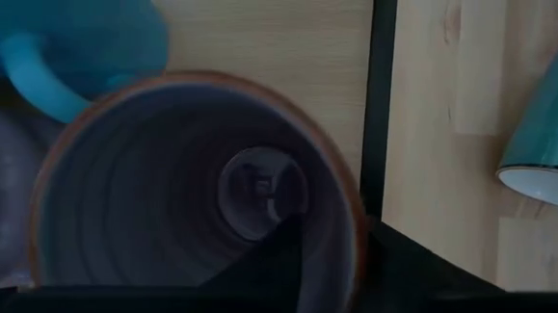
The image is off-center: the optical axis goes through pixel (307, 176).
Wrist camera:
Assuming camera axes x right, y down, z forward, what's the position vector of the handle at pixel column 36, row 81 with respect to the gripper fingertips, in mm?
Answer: (-104, -52, -2)
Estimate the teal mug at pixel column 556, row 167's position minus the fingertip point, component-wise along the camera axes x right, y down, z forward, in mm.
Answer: (167, -26, 109)
